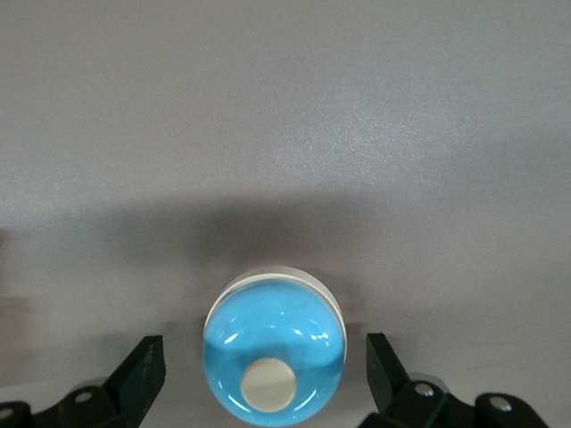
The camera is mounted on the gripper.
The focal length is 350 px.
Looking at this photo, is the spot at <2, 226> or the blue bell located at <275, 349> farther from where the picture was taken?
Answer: the spot at <2, 226>
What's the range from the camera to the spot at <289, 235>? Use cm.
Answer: roughly 15.8 centimetres
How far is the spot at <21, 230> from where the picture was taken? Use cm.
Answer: roughly 16.2 centimetres
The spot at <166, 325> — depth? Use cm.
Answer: roughly 16.4 centimetres
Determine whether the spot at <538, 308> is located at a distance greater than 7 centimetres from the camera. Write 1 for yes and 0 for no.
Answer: 1
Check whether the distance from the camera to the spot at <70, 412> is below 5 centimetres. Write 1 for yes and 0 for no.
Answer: 0
